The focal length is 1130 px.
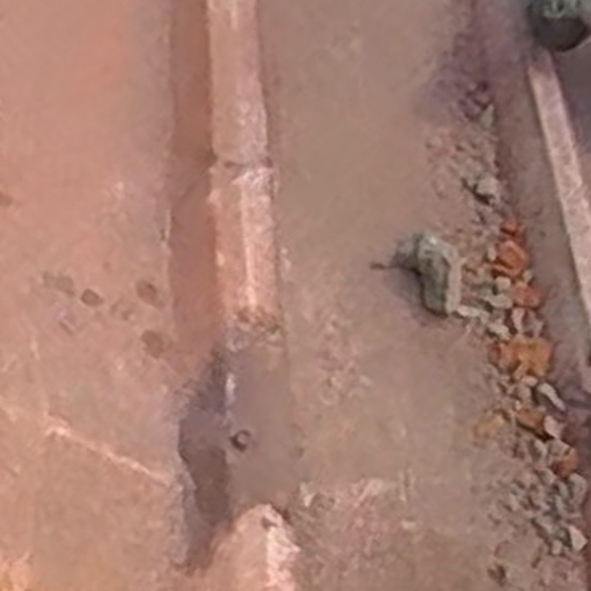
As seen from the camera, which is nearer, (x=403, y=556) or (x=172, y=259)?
(x=403, y=556)

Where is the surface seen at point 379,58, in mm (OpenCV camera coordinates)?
(73, -202, 998)

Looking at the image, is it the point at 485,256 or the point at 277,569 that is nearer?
the point at 277,569

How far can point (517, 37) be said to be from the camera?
0.972 meters

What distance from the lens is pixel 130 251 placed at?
82.8 centimetres

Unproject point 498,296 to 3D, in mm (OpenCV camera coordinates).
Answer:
(150, 1, 832)

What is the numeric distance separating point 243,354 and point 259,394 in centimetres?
3.3

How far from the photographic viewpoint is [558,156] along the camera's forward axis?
0.881 metres

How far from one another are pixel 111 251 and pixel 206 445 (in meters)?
0.172

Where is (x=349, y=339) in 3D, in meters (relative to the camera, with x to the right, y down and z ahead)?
(0.039, 0.032, 0.817)

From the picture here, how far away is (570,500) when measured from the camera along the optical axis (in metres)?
0.731

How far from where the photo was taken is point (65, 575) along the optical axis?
0.617 meters

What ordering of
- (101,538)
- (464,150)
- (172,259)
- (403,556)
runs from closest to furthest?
1. (101,538)
2. (403,556)
3. (172,259)
4. (464,150)

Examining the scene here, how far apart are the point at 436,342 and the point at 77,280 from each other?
255mm

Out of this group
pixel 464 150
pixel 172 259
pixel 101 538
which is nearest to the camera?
pixel 101 538

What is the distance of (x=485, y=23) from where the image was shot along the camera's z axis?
100.2 cm

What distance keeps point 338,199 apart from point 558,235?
17.2cm

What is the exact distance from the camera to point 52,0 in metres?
0.949

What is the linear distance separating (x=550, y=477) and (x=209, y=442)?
228mm

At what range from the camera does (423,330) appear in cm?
82.0

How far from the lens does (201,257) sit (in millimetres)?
823

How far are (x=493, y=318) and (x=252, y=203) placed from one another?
199mm

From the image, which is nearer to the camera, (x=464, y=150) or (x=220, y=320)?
(x=220, y=320)
